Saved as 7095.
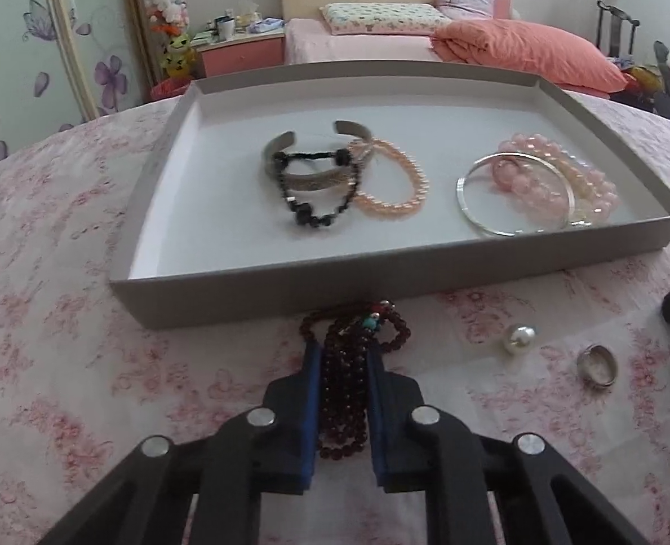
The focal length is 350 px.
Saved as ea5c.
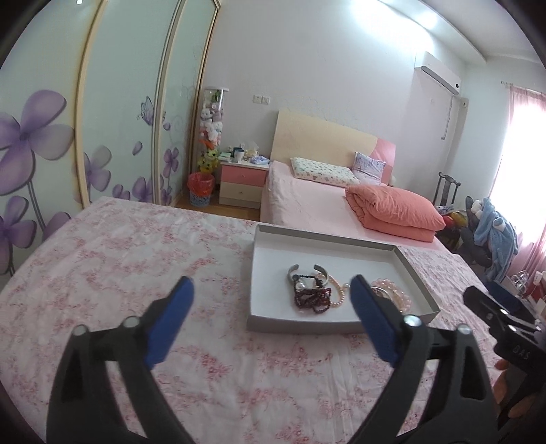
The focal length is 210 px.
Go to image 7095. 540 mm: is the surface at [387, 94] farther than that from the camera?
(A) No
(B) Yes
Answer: A
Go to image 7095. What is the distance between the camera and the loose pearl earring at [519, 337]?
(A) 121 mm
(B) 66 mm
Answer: A
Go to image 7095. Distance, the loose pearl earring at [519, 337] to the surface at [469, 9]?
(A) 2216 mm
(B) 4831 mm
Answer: A
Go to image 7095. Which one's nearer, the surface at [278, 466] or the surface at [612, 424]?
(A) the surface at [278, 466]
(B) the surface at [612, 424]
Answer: A
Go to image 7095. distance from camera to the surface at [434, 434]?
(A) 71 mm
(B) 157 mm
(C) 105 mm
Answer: A
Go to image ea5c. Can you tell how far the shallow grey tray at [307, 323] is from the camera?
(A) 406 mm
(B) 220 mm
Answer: B
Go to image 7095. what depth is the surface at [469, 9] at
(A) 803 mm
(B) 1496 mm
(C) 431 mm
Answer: B
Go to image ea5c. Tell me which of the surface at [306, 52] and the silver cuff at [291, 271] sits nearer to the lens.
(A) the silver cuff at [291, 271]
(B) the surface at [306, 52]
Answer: A
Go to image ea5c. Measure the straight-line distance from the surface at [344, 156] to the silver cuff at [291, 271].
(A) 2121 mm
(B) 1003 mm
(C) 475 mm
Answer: A
